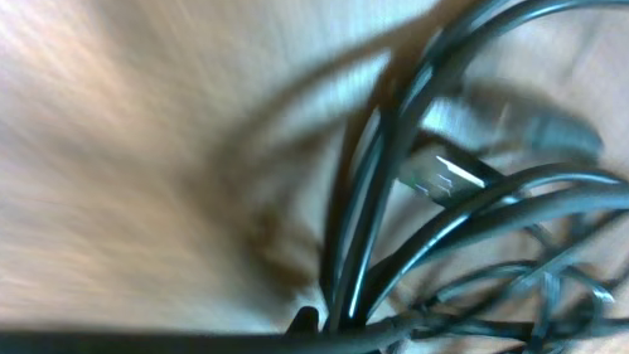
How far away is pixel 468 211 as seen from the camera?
10.3 centimetres

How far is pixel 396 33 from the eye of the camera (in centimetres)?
7.1

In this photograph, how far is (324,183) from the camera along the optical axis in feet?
0.277

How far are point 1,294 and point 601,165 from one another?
0.153 m

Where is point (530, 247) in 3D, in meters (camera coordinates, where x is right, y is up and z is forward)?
(0.070, -0.023, 0.130)

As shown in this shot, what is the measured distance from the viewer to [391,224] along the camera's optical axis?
0.335ft

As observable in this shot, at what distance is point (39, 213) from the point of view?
0.218 feet

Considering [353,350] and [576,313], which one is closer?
[353,350]

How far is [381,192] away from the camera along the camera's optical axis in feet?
0.279

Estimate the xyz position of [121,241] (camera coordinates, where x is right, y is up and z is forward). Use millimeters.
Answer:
(-35, -12, 74)

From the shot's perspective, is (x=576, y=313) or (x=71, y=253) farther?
(x=576, y=313)

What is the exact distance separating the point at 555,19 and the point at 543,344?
16.0cm

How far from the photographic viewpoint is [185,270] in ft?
0.274

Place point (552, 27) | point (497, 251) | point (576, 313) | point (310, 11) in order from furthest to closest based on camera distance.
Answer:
1. point (576, 313)
2. point (497, 251)
3. point (552, 27)
4. point (310, 11)

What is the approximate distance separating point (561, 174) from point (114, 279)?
0.114 metres

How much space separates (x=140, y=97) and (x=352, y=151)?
0.040m

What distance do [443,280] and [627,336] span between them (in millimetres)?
194

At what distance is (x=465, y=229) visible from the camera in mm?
105

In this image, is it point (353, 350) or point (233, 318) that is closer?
point (353, 350)

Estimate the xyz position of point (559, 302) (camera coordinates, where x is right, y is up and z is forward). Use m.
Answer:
(0.102, -0.053, 0.164)

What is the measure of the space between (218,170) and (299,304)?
0.146 feet

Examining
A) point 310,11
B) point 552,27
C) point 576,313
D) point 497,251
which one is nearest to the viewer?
point 310,11

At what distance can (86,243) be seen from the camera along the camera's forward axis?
7.2 cm
